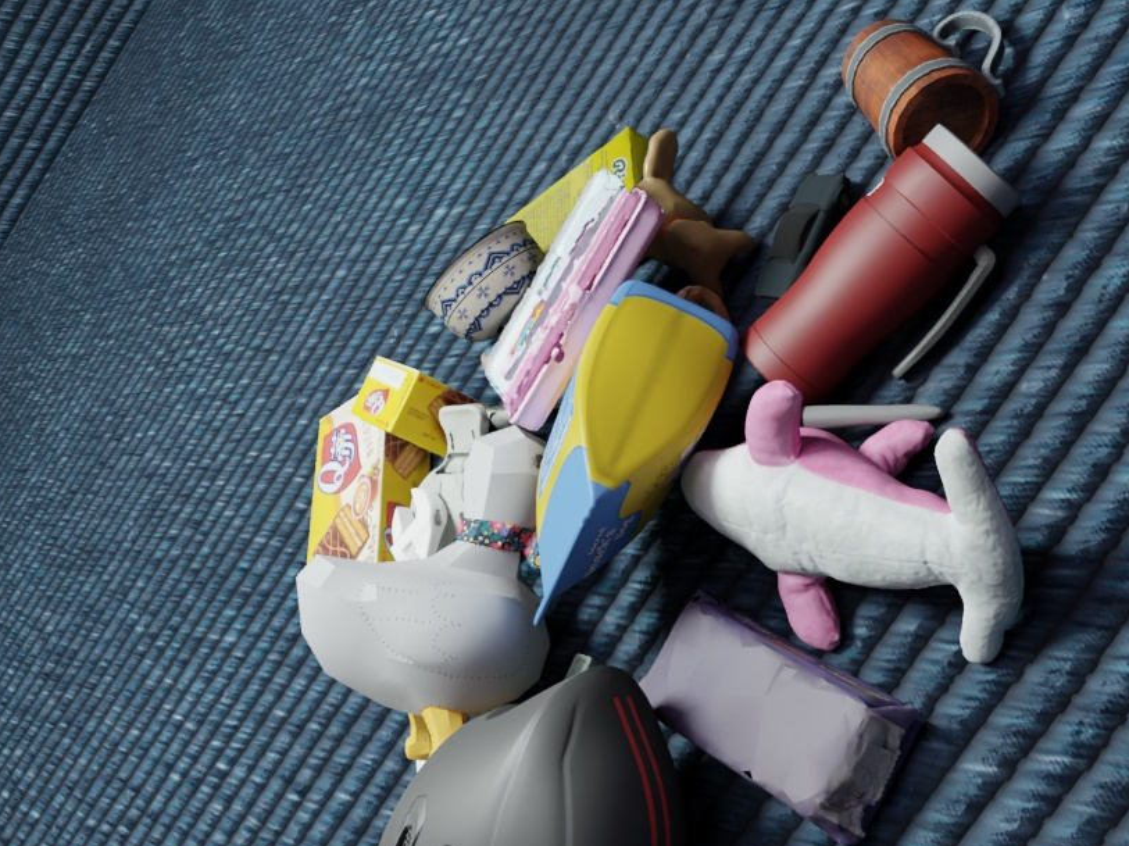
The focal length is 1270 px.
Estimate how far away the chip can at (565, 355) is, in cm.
105.9
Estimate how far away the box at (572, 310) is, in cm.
100.8
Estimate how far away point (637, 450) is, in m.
0.843
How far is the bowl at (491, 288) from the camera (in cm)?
111.6
